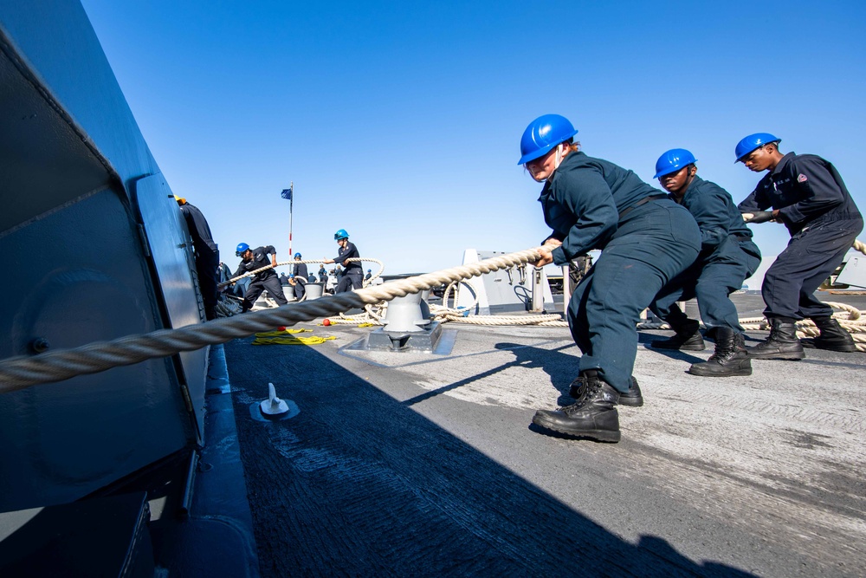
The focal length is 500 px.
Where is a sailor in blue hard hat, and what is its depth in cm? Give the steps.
Pixel: (615, 276)
Edges: (563, 117), (615, 439)
Size in pixels = √((615 − 563)² + (439 − 117)²) = 326 px
Actual size ≈ 122.6 cm
Depth = focal length × actual size / size in pixels = 500 × 122.6 / 326 = 188.0 cm
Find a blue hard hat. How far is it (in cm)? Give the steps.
Pixel: (544, 136)
Edges: (517, 163), (567, 120)
Size in pixels = √((567 − 517)² + (163 − 120)²) = 66 px
Actual size ≈ 26.1 cm
Depth = focal length × actual size / size in pixels = 500 × 26.1 / 66 = 197.7 cm
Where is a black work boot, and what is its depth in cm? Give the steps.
Pixel: (586, 412)
Edges: (536, 425), (618, 399)
Size in pixels = √((618 − 536)² + (425 − 399)²) = 86 px
Actual size ≈ 29.2 cm
Depth = focal length × actual size / size in pixels = 500 × 29.2 / 86 = 169.8 cm
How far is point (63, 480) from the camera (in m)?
1.340
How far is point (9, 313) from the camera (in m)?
1.248
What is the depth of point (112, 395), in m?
1.401
